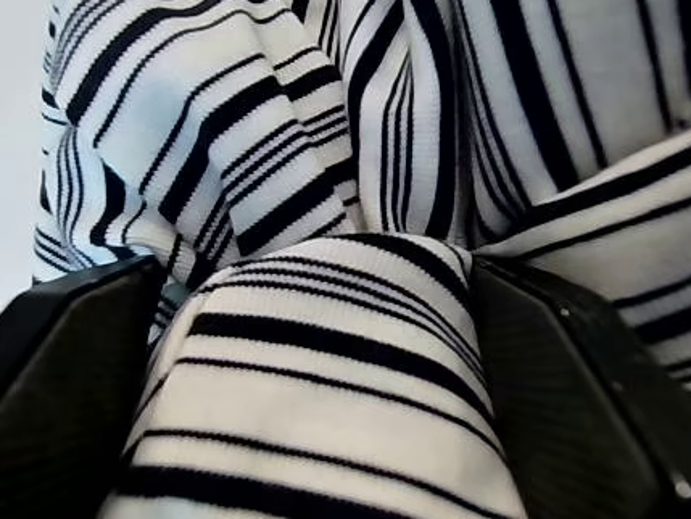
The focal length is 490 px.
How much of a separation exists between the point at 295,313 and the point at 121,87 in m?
0.05

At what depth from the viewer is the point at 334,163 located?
98 mm

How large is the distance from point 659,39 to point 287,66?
0.222ft

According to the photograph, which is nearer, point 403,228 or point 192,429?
point 192,429

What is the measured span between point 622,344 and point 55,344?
0.07m

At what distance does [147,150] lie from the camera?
0.289ft

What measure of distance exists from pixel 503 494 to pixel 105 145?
0.09 metres

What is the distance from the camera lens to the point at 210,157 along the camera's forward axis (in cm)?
8.7

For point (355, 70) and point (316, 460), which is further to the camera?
point (355, 70)

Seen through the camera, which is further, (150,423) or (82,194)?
(82,194)

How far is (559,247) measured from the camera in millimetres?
81

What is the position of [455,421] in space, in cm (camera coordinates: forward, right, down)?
(7.0, 1.5, 2.3)

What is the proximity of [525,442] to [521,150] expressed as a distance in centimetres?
4.6

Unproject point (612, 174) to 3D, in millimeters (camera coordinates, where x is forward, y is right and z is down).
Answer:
(75, 40, -13)

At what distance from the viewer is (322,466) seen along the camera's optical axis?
62 mm

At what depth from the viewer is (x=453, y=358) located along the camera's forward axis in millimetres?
76

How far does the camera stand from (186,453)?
2.48 inches

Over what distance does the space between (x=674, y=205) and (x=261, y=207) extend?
65 millimetres

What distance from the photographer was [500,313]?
7.8cm

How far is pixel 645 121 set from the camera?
7.6 cm

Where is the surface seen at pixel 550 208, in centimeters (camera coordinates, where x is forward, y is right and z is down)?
(8.2, 3.4, -0.8)
